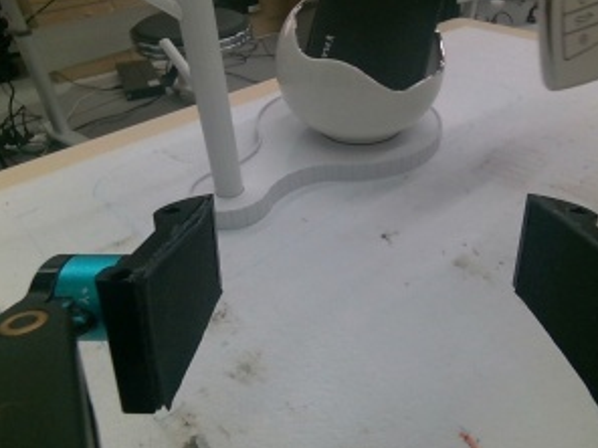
more distant of the surface at 45,301 / the surface at 524,196 ... the surface at 524,196
distance from camera to the black wallet-like case ... 31.5 cm
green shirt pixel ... green shirt not found
